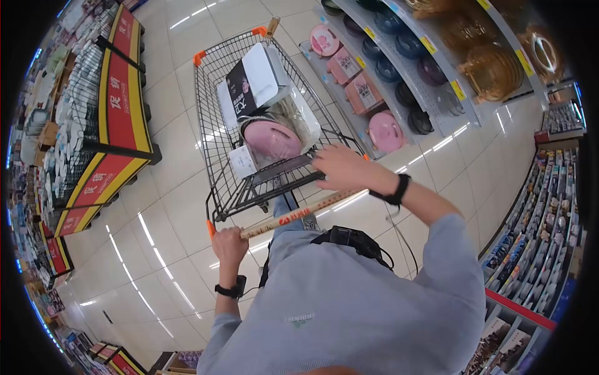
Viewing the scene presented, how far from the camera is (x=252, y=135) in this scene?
3.015 ft

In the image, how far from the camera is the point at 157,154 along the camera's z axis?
139.3cm

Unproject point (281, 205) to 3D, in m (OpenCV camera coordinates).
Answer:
(-0.098, 0.126, 1.046)

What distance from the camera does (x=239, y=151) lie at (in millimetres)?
897

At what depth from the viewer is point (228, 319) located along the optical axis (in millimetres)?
374

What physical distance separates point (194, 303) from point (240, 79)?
11.873 m

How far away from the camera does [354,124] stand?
4.715 feet

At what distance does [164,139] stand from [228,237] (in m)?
1.564

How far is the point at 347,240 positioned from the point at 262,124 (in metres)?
0.629

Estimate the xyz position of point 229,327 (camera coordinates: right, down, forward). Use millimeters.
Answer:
(-155, 323, 316)

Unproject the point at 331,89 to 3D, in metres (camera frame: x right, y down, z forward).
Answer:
(0.257, -0.753, 1.420)

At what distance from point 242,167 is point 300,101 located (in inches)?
16.34

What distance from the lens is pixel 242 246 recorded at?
47.9 cm

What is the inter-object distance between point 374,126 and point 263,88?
906 mm

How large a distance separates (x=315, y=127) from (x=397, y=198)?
518 mm

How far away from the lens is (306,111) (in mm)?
765

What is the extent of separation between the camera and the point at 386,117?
1165 millimetres

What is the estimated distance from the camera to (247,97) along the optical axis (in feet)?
2.656
